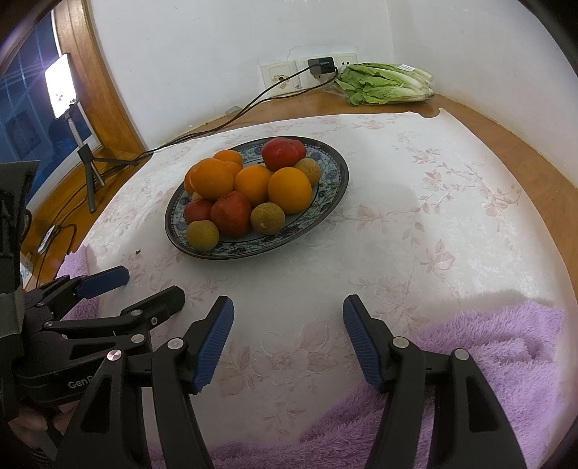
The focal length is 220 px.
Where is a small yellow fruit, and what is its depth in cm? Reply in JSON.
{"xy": [267, 217], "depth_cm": 15.1}
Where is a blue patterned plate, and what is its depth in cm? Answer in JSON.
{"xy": [328, 192], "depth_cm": 17.8}
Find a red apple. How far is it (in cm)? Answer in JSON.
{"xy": [277, 153], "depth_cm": 17.6}
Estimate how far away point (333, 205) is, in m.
0.152
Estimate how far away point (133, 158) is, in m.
0.424
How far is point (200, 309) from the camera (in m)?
0.142
